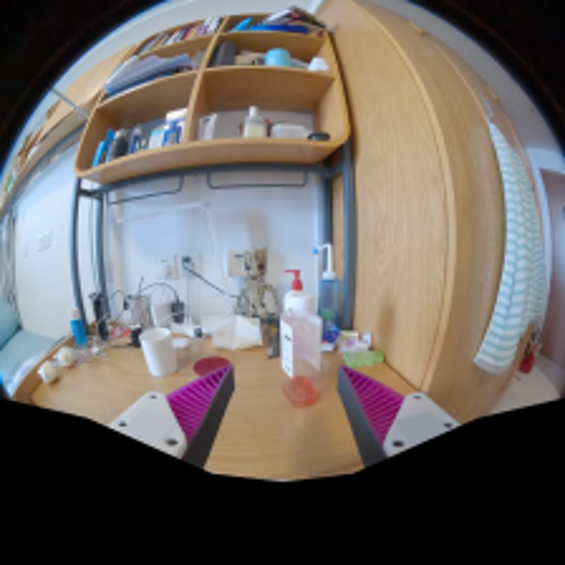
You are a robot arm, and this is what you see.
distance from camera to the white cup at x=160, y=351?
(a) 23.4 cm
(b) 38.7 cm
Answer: b
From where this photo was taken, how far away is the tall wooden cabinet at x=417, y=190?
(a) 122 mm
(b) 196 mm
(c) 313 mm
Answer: c
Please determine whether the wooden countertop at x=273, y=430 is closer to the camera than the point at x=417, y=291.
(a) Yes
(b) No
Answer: a
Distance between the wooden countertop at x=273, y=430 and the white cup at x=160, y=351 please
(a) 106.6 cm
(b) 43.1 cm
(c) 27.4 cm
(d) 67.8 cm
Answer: c
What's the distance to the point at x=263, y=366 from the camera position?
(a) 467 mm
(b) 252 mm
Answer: a
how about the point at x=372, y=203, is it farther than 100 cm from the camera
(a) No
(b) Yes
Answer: a
